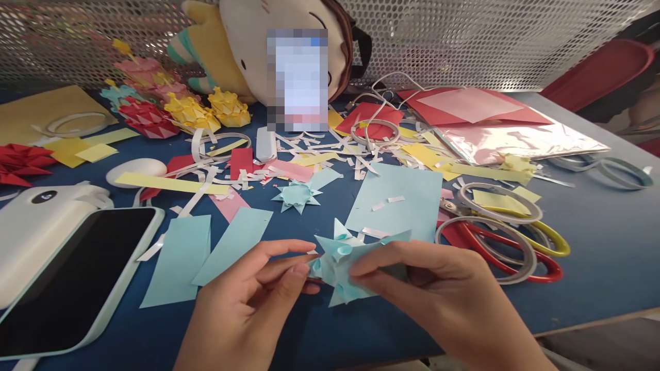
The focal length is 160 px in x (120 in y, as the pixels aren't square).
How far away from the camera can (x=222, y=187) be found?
0.742ft

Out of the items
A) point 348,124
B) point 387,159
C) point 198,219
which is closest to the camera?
point 198,219

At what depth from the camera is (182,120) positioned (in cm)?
25.4

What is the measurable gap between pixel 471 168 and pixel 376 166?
0.156 m

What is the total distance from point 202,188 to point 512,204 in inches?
17.09

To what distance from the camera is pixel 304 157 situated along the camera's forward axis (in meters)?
0.266

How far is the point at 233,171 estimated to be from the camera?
0.242 metres

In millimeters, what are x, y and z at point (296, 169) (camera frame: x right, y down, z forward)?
(-48, -33, 247)

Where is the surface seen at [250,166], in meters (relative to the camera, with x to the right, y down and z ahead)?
(-0.119, -0.040, 0.249)

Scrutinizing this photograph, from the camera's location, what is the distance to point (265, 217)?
204mm

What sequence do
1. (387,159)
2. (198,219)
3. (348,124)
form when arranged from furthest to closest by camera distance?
(348,124) > (387,159) > (198,219)

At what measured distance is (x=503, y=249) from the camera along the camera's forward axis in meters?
0.191

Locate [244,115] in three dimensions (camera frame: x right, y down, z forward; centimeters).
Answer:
(-15.4, -16.9, 29.5)

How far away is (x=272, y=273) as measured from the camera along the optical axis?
121 mm

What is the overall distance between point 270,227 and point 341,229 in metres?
0.095

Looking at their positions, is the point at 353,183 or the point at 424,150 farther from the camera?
the point at 424,150

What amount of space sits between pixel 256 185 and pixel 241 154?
78 mm

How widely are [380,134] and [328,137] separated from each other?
0.100 metres

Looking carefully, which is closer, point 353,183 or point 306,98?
point 353,183

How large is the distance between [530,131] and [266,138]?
504 mm

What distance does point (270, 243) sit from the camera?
0.385 ft

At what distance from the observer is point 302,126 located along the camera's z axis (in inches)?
10.82

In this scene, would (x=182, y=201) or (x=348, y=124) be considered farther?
(x=348, y=124)
